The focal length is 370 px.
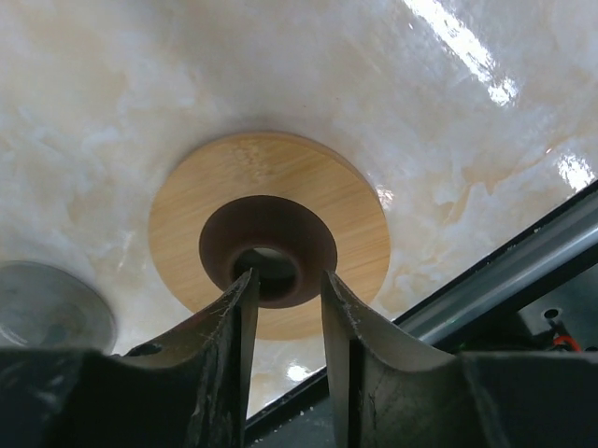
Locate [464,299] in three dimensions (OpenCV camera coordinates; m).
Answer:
(0.092, 0.040, 0.203)

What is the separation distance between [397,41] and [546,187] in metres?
0.097

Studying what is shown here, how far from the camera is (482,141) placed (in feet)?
0.521

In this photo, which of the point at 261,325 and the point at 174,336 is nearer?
the point at 174,336

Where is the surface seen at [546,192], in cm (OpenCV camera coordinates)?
(11.6, -1.6, 16.9)

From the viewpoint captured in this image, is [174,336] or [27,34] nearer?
[174,336]

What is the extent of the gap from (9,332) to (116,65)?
205 millimetres

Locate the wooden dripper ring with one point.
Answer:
(187, 201)

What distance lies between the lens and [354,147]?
0.164 m

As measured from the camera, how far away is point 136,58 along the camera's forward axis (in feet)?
0.493

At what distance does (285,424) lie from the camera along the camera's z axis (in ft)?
0.904

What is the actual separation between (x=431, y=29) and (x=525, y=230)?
0.352 feet

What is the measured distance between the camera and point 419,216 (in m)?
0.180

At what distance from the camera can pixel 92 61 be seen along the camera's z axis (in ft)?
0.498

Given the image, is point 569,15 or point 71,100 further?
point 71,100

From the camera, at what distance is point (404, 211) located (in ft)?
0.588

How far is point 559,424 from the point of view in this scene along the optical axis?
30mm

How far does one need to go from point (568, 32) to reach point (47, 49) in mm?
206
